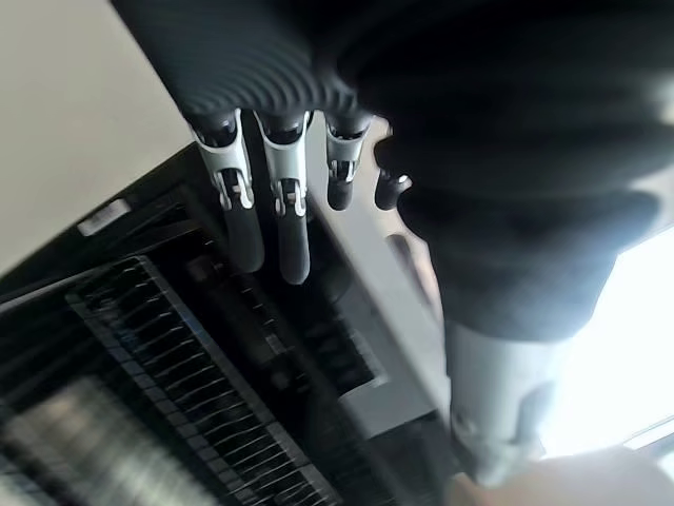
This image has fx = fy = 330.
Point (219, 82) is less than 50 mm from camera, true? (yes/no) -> No.
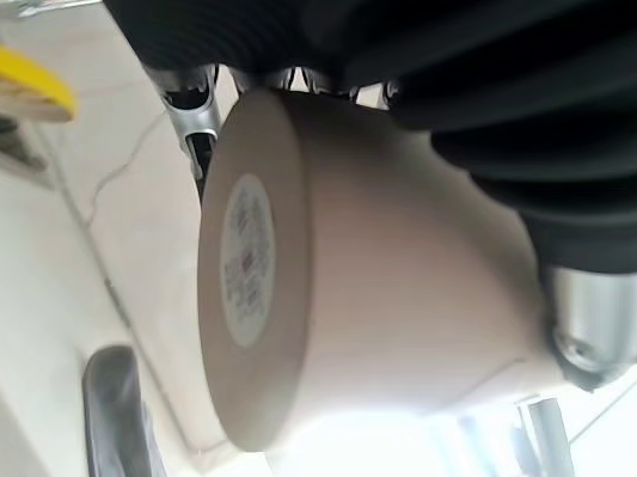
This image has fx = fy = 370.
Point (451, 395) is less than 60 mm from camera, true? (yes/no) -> No.
